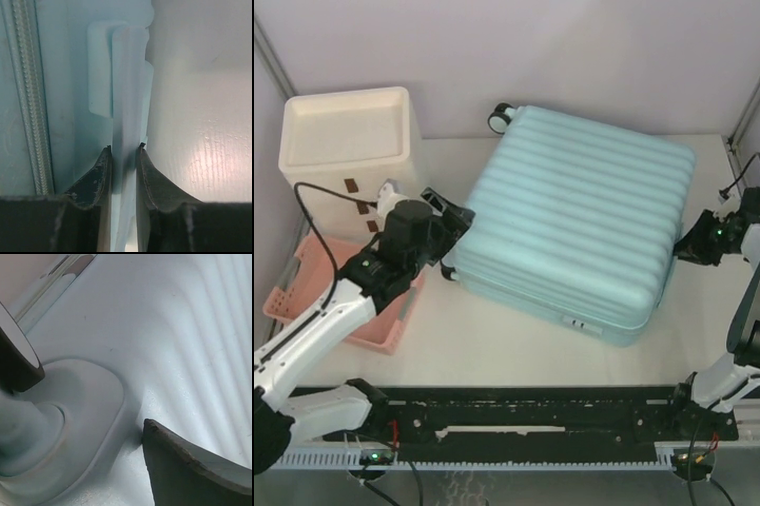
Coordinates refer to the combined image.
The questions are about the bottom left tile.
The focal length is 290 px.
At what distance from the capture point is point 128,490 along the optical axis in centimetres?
14.4

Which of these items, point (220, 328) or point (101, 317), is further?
point (220, 328)

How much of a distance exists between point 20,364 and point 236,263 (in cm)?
23.3

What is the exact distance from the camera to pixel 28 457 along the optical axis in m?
0.113

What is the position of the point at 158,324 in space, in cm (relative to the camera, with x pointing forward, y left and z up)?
(17.9, -1.8, 3.2)

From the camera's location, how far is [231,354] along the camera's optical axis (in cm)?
26.2

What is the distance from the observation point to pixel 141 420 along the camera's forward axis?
15.7 cm

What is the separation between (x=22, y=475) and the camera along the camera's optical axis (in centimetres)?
11.2

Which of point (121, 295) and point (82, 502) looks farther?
point (121, 295)

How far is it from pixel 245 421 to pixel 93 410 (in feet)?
0.643

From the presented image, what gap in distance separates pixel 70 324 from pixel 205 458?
10.6 centimetres

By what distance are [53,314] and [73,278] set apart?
3.6cm

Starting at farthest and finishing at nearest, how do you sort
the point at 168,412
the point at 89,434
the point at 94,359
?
the point at 168,412, the point at 94,359, the point at 89,434

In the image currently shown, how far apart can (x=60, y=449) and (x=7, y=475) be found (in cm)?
2.4

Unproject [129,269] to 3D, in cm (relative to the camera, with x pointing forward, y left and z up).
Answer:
(19.3, -0.1, 7.1)

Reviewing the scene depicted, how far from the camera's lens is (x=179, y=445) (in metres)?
0.111

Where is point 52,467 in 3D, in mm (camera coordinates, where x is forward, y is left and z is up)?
(116, 30, -36)

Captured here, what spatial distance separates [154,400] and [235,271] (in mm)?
162

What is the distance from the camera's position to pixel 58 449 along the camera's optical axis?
11.8 centimetres

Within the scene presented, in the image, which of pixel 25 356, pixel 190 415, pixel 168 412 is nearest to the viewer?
pixel 25 356

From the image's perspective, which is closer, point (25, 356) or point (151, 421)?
point (25, 356)

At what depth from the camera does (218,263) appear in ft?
0.790

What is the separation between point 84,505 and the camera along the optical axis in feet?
0.413
